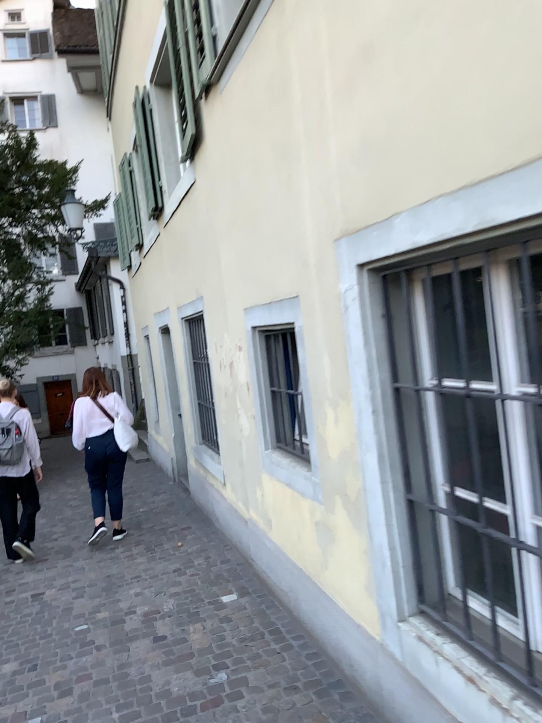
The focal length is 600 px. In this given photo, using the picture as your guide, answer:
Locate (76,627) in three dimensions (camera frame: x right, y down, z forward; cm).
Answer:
(-122, 172, 379)

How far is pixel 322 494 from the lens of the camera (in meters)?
2.90

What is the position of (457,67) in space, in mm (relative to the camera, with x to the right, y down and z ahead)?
(478, -728, 1530)

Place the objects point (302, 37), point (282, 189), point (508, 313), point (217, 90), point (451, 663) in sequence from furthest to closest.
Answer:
point (217, 90)
point (282, 189)
point (302, 37)
point (451, 663)
point (508, 313)

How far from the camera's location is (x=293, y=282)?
289 centimetres

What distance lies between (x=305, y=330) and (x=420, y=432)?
0.81 metres

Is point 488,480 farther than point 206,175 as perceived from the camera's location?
No

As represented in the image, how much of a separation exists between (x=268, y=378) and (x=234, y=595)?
146cm

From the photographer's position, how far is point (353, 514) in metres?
2.54

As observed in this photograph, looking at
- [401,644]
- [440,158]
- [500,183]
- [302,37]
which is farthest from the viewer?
[302,37]

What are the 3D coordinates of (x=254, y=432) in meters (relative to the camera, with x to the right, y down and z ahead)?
(-0.11, 0.53, 4.02)

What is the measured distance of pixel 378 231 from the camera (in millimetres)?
2031

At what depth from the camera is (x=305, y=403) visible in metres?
2.98

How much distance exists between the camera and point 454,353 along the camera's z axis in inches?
82.2

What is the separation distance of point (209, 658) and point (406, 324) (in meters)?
2.09

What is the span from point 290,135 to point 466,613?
2070mm

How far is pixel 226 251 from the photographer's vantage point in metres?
4.05

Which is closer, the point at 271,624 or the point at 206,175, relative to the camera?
the point at 271,624

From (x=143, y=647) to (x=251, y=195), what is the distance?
8.57 feet

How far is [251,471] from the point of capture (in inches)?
164

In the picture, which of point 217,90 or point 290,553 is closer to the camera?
point 290,553

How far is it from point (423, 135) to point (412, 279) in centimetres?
62

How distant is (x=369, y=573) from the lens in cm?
243
